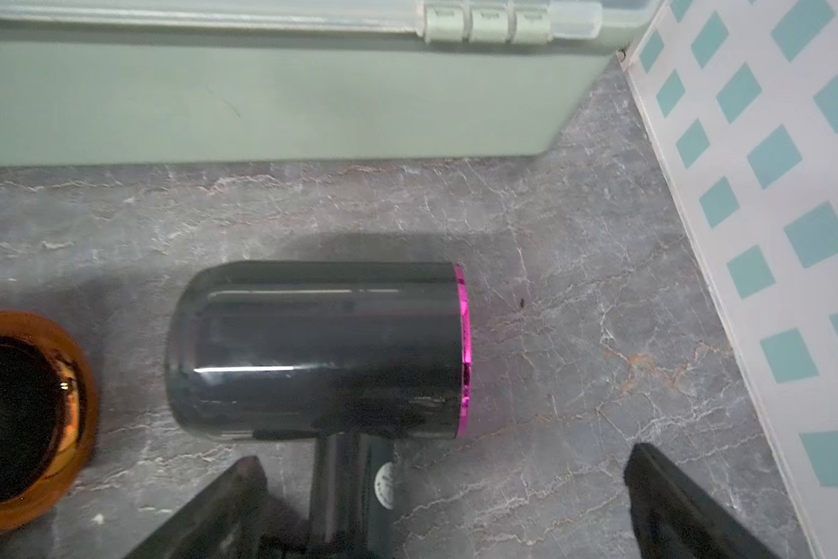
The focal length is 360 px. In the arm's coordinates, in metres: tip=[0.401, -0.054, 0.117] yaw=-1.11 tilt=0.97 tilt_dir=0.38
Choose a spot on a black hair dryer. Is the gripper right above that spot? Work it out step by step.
Black hair dryer: at (316, 350)
Spot straight below the gripper: (416, 489)
Error right in the image ≈ -0.045 m
Error up in the image ≈ 0.042 m
Image right, in the arm's axes = (cos(yaw), sin(yaw)) = (cos(-1.11), sin(-1.11)) = (0.445, -0.896)
Image up, in the arm's axes = (-sin(yaw), cos(yaw)) = (0.896, 0.445)
Move = error right × image right + error up × image up = -0.045 × (0.445, -0.896) + 0.042 × (0.896, 0.445) = (0.018, 0.059) m
New position = tip + move = (0.401, -0.054) + (0.018, 0.059) = (0.419, 0.005) m
Distance to move = √(0.018² + 0.059²) = 0.062 m
Lined up (within 0.02 m)? 0.062 ≥ 0.02, so no
